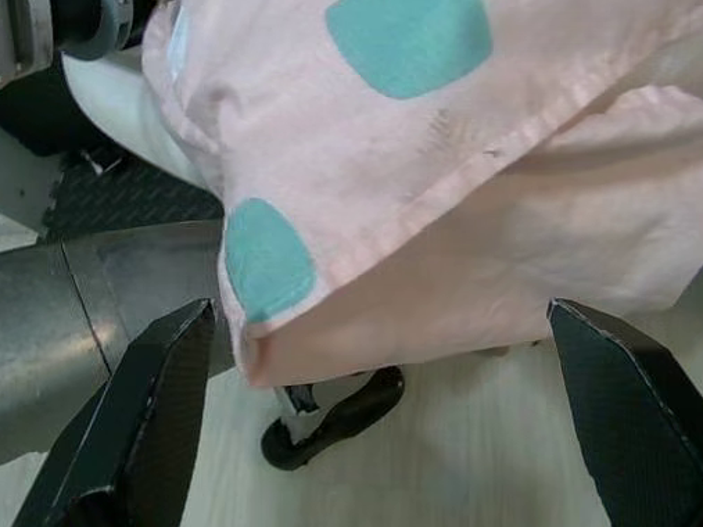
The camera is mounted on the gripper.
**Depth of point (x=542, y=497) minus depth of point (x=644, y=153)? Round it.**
16 inches.

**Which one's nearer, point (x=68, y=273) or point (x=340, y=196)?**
Point (x=340, y=196).

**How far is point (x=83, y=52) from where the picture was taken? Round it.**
12 inches.

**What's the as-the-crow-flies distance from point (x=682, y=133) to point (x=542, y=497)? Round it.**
19 inches.

